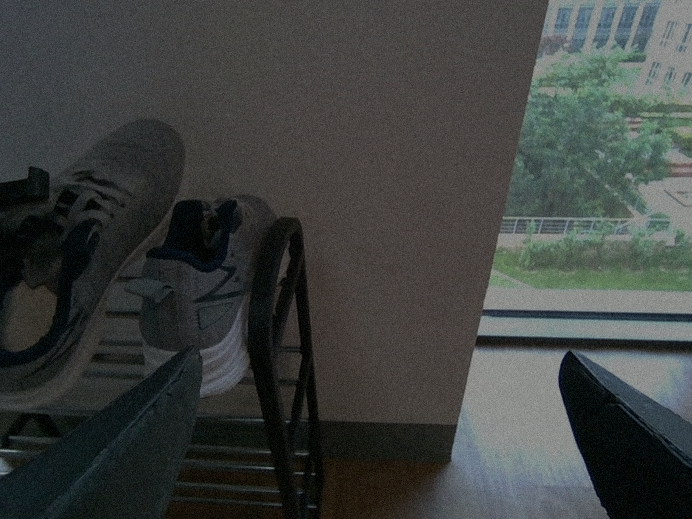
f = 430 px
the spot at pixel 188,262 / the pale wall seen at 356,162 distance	24.6 cm.
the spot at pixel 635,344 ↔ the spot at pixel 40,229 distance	115.8 cm.
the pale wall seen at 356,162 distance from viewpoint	45.0 cm.
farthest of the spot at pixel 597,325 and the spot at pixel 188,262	The spot at pixel 597,325.
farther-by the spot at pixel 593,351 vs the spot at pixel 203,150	53.8 cm.
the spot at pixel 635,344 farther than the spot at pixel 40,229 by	71.7 cm.
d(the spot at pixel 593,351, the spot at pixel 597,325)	8.2 cm.
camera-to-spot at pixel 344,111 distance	42.2 cm.
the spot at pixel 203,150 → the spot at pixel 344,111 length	15.1 cm.
